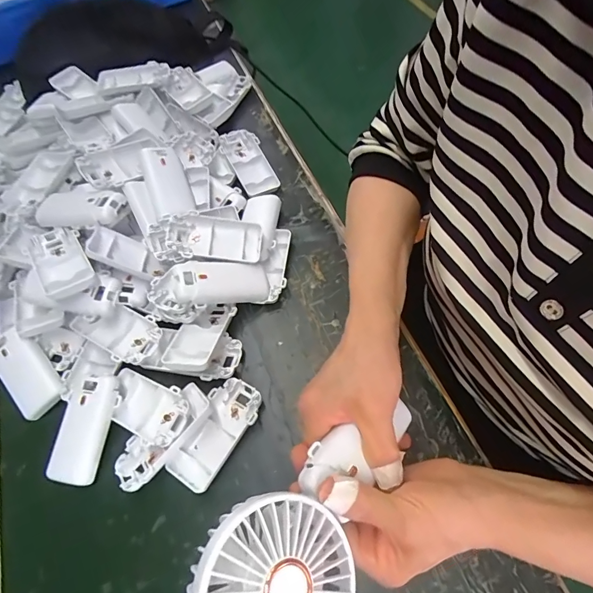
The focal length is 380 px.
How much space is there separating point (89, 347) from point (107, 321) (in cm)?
3.1

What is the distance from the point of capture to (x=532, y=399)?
0.236 m

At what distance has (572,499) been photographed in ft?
0.771

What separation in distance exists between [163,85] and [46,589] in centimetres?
57.6

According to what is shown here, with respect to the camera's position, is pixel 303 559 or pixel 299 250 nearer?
pixel 303 559

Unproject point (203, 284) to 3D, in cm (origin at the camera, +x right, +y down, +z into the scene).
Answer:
(-8.7, -1.1, 36.5)

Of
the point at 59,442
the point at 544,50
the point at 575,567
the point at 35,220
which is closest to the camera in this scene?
the point at 544,50

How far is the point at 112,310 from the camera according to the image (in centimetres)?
39.0

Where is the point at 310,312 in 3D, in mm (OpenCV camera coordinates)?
(15, 17, 393)

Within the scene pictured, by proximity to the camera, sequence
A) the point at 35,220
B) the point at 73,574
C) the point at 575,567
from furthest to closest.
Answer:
the point at 35,220 → the point at 73,574 → the point at 575,567

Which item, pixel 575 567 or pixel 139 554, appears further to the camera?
pixel 139 554

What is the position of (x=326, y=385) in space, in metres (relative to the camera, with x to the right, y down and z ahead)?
(0.020, 0.058, 0.247)

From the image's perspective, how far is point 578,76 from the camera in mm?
172

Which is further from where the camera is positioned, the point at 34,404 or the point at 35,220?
the point at 35,220

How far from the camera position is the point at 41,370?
380 mm

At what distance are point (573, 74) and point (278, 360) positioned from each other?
29.8 centimetres

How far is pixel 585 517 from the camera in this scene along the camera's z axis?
0.224 metres

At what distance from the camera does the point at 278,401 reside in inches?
13.65

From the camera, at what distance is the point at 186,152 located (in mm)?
489

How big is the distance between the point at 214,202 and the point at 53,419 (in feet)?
0.903

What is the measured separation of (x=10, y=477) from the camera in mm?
344

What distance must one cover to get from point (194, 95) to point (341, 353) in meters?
0.460

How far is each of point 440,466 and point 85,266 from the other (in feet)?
1.183
